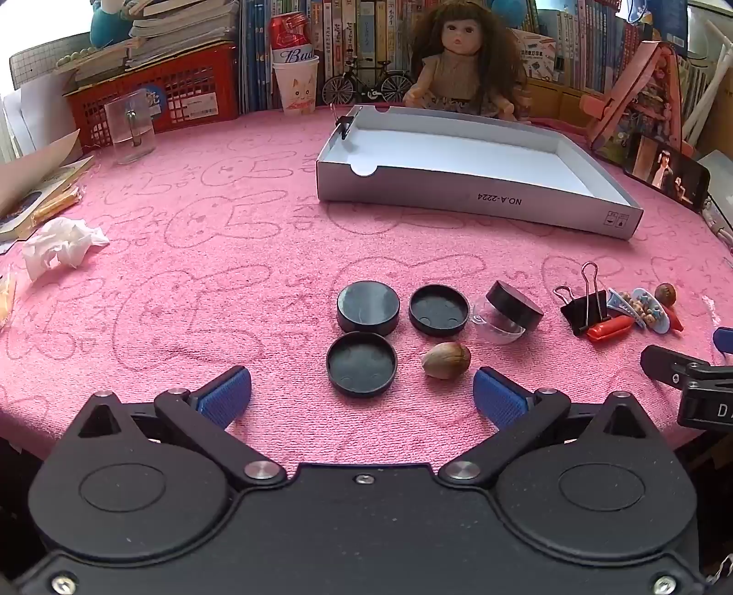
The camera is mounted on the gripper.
Say how much deeper pixel (142, 137) sits than pixel (151, 228). Measure in centimeters. Digits only.
Answer:
14.2
What's farther from the viewpoint: the white cardboard box at (476, 208) or the doll at (463, 55)?
Answer:
doll
Checking: how far is the pink cloth at (206, 256) from my camera right now (centimeters)? Digits only.
Answer:
22.6
Pixel (177, 165) — depth (centimeters)? Digits only.
Answer:
36.4
Please compute the straight-line distance between the white cardboard box at (476, 208) and pixel (142, 137). Measure in centimeters. Digits only.
Answer:
47.4
Find the depth of pixel (159, 376). Measure in centimeters. Digits only.
Answer:
15.4
Does the gap between the lens and pixel (463, 256) exceed 40 centimeters? Reply YES or NO.
Answer:
NO
